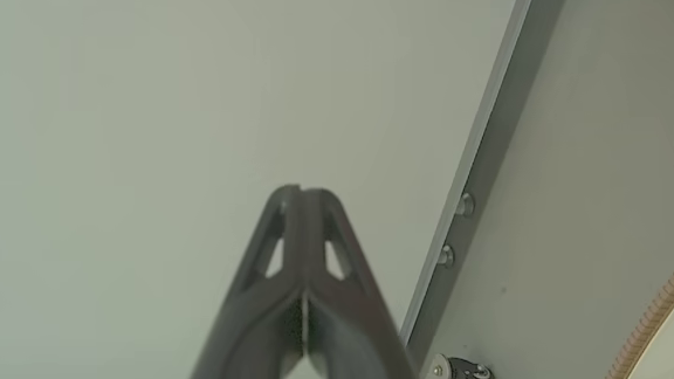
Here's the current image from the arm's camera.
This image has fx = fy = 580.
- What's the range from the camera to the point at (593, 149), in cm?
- Around 68.7 centimeters.
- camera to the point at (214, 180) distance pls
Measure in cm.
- Around 74.1 centimeters.
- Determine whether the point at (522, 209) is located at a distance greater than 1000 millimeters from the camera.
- No.
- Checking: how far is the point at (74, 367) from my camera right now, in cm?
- Around 86.3 centimeters.
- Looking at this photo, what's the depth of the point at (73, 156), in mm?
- Around 678 millimeters.
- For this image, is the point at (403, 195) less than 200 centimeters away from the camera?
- Yes.
